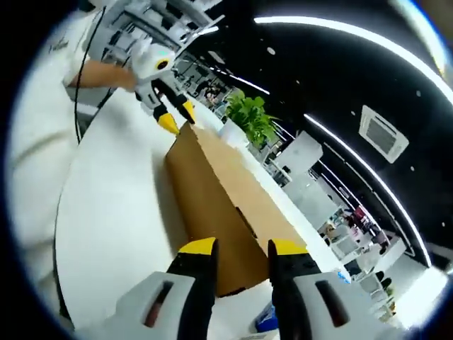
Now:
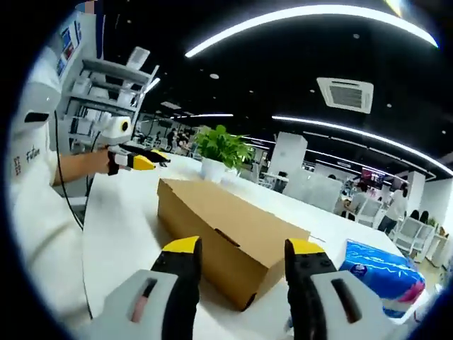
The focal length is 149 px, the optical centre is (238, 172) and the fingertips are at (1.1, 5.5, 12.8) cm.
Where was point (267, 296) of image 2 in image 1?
[249, 290]
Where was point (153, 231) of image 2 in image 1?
[154, 173]
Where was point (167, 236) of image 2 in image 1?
[168, 185]
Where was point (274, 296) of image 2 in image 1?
[254, 292]
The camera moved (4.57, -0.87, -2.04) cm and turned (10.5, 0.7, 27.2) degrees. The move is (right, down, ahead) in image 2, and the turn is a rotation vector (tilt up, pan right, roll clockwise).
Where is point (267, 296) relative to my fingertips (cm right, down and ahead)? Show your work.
Match in image 1: (249, 290)
Lens distortion: too large to triangulate
Estimated depth: about 16.5 cm
Right of the camera: about 4.4 cm
Down from the camera: about 18.9 cm
From the fingertips = (right, down, depth) - fingertips = (4.4, 18.9, 16.5) - (1.1, 5.5, 12.8) = (3.3, 13.4, 3.7) cm
Would the fingertips close on that exact spot? no
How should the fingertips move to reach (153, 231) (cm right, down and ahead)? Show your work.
Match in image 1: (154, 173)
Lens distortion: too large to triangulate
Estimated depth: about 24.4 cm
Right of the camera: about -17.0 cm
Down from the camera: about 11.8 cm
From the fingertips = (right, down, depth) - fingertips = (-17.0, 11.8, 24.4) - (1.1, 5.5, 12.8) = (-18.1, 6.3, 11.6) cm
Would the fingertips close on that exact spot? no
